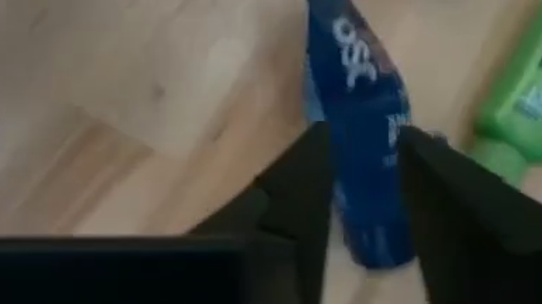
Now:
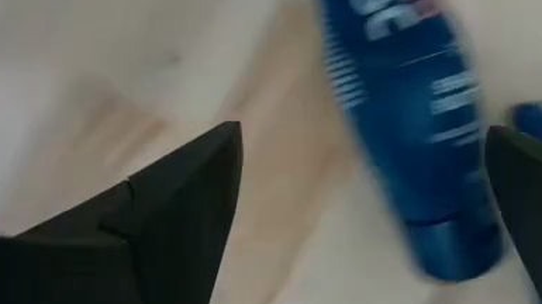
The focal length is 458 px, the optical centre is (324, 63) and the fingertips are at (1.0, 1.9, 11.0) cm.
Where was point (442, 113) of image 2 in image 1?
[389, 141]
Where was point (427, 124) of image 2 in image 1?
[380, 150]
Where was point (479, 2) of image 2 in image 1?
[403, 57]
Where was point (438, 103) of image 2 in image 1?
[387, 134]
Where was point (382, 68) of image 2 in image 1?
[352, 108]
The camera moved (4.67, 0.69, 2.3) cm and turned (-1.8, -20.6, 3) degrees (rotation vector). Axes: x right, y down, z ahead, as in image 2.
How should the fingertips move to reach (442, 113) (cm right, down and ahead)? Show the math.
In image 1: (389, 141)
Lens distortion: small
With the camera's turn undone = (389, 141) rotated by (1.8, 20.6, -3) degrees = (578, 127)
Shift in x = 578 - 442 = 136 px
Pixels from centre = 578 - 324 = 254 px
Depth = (focal length · move right - pixels from centre · move ahead) / shift = (458 · 4.67 - 254 · 2.3) / 136 = (2138.86 - 584.2) / 136 = 1554.66 / 136 = 11.4 cm
Right of the camera = (x - centre x) · depth / focal length = (442 - 324) · 11.4 / 458 = 2.9 cm
Down from the camera = (y - centre y) · depth / focal length = (113 - 63) · 11.4 / 458 = 1.2 cm
Offset = (right, down, depth) - fingertips = (2.9, 1.2, 11.4) - (1.0, 1.9, 11.0) = (1.9, -0.7, 0.4) cm
If I closed now, would that point be between the fingertips? maybe
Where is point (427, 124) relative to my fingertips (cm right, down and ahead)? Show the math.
In image 1: (380, 150)
Lens distortion: small
With the camera's turn undone = (380, 150) rotated by (1.8, 20.6, -3) degrees = (567, 137)
Shift in x = 567 - 427 = 140 px
Pixels from centre = 567 - 324 = 243 px
Depth = (focal length · move right - pixels from centre · move ahead) / shift = (458 · 4.67 - 243 · 2.3) / 140 = (2138.86 - 558.9) / 140 = 1579.96 / 140 = 11.3 cm
Right of the camera = (x - centre x) · depth / focal length = (427 - 324) · 11.3 / 458 = 2.5 cm
Down from the camera = (y - centre y) · depth / focal length = (124 - 63) · 11.3 / 458 = 1.5 cm
Offset = (right, down, depth) - fingertips = (2.5, 1.5, 11.3) - (1.0, 1.9, 11.0) = (1.5, -0.4, 0.3) cm
If I closed now, would that point be between the fingertips? yes
